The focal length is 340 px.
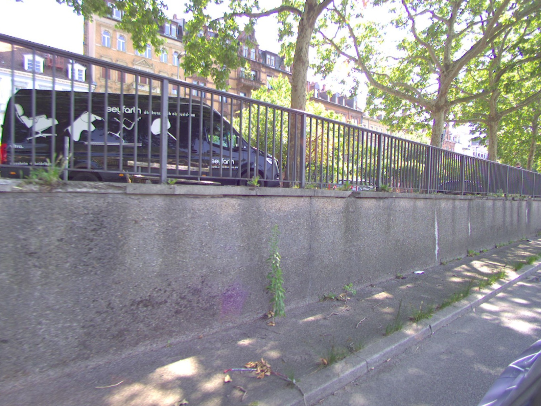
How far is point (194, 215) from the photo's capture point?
323cm

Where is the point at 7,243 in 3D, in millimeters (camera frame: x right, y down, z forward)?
(-1817, 266, 2219)

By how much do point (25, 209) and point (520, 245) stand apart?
40.9 feet

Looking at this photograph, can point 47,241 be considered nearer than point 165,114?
Yes

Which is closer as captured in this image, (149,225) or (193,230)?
(149,225)

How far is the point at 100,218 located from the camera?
2.62 m

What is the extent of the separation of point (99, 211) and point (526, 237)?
45.8ft

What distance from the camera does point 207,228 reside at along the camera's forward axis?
3.35 metres

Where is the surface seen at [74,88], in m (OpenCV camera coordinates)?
(-1.59, -0.89, 2.62)

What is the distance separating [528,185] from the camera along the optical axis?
1326 centimetres

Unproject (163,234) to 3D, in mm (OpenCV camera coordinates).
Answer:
(-973, 278, 3007)

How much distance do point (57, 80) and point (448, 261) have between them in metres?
7.69

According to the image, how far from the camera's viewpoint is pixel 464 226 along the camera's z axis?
8.14 m

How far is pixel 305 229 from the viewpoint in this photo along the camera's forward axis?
433cm

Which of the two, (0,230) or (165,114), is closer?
(0,230)

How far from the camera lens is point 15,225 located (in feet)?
7.36

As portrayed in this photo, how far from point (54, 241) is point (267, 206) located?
2179mm

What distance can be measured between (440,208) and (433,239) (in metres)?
0.67

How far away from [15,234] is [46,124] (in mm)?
7211

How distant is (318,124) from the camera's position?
15.4 ft

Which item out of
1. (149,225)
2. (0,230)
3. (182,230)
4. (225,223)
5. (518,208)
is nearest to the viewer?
(0,230)

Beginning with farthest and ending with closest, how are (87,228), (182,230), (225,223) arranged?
(225,223)
(182,230)
(87,228)

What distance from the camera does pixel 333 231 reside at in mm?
4746
